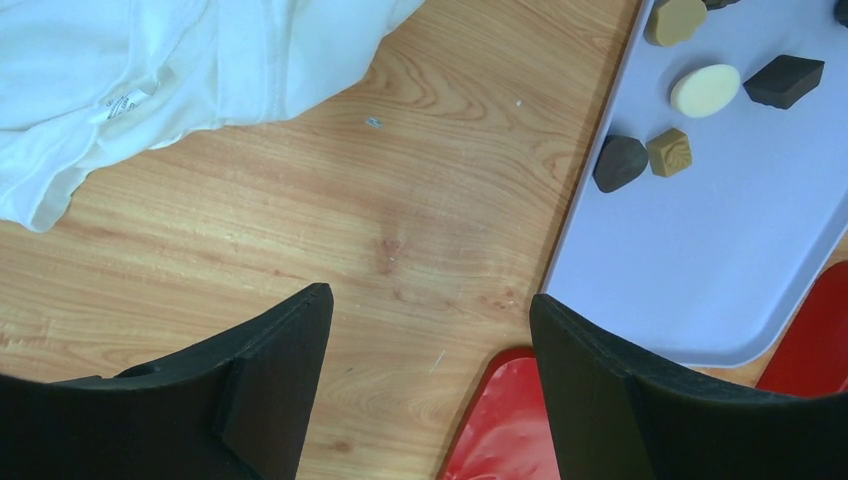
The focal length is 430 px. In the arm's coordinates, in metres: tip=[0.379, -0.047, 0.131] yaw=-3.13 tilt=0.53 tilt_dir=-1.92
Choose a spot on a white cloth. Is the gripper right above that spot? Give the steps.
White cloth: pixel (131, 72)
Where the gripper would land: (392, 202)
Gap right in the picture ~ -0.105 m
Gap up in the picture ~ 0.071 m
Picture right, in the arm's axes = (cos(yaw), sin(yaw)) = (cos(-3.13), sin(-3.13)) = (-1.000, -0.012)
Picture up, in the arm's axes = (-sin(yaw), cos(yaw)) = (0.012, -1.000)
Move = gap right * picture right + gap up * picture up = -0.105 * (-1.000, -0.012) + 0.071 * (0.012, -1.000) = (0.106, -0.070) m
New position = tip + move = (0.379, -0.047) + (0.106, -0.070) = (0.485, -0.117) m
Length of the move = sqrt(0.106**2 + (-0.070)**2) = 0.127 m
Lined up (within 0.02 m)? 0.127 >= 0.02, so no
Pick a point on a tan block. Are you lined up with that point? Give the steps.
Tan block: pixel (669, 149)
Where the gripper would land: (392, 202)
Gap right in the picture ~ 0.164 m
Gap up in the picture ~ 0.032 m
Picture right, in the arm's axes = (cos(yaw), sin(yaw)) = (cos(-3.13), sin(-3.13)) = (-1.000, -0.012)
Picture up, in the arm's axes = (-sin(yaw), cos(yaw)) = (0.012, -1.000)
Move = gap right * picture right + gap up * picture up = 0.164 * (-1.000, -0.012) + 0.032 * (0.012, -1.000) = (-0.164, -0.034) m
New position = tip + move = (0.379, -0.047) + (-0.164, -0.034) = (0.215, -0.081) m
Length of the move = sqrt((-0.164)**2 + (-0.034)**2) = 0.167 m
Lined up (within 0.02 m)? 0.167 >= 0.02, so no
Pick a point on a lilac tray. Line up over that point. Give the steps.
Lilac tray: pixel (693, 250)
Where the gripper would land: (392, 202)
Gap right in the picture ~ 0.218 m
Gap up in the picture ~ -0.044 m
Picture right, in the arm's axes = (cos(yaw), sin(yaw)) = (cos(-3.13), sin(-3.13)) = (-1.000, -0.012)
Picture up, in the arm's axes = (-sin(yaw), cos(yaw)) = (0.012, -1.000)
Move = gap right * picture right + gap up * picture up = 0.218 * (-1.000, -0.012) + (-0.044) * (0.012, -1.000) = (-0.219, 0.041) m
New position = tip + move = (0.379, -0.047) + (-0.219, 0.041) = (0.160, -0.006) m
Length of the move = sqrt((-0.219)**2 + 0.041**2) = 0.223 m
Lined up already (within 0.02 m)? 0.223 >= 0.02, so no
